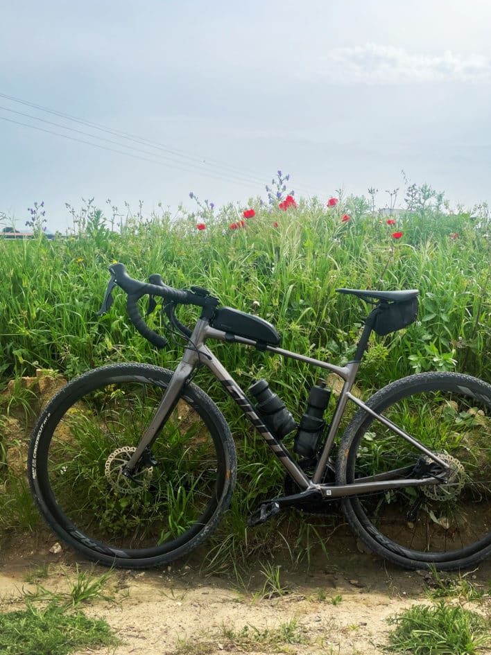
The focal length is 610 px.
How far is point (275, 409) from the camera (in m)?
3.322
